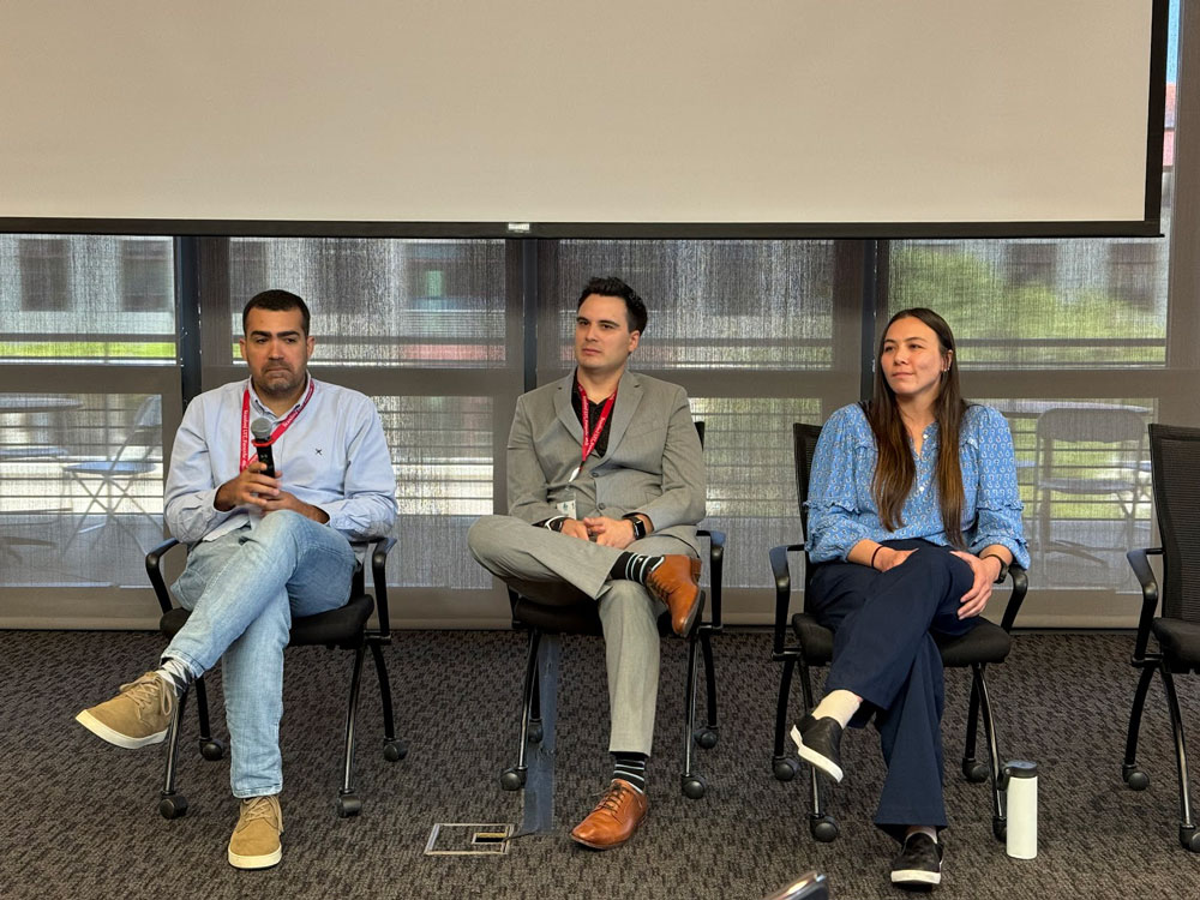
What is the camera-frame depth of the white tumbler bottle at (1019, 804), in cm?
272.7
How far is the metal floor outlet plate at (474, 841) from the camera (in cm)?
282.6
